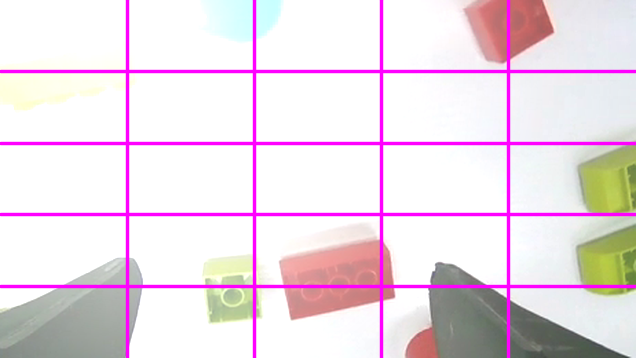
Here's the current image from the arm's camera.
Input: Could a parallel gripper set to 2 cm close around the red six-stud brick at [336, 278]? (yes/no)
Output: no
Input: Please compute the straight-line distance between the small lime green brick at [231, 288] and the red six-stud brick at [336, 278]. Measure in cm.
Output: 6.1 cm
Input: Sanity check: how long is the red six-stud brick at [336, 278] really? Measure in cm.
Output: 6.4 cm
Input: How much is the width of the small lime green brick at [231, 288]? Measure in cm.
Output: 3.2 cm
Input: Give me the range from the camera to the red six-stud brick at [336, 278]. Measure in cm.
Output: 31.5 cm
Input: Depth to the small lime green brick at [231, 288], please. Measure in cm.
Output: 31.4 cm
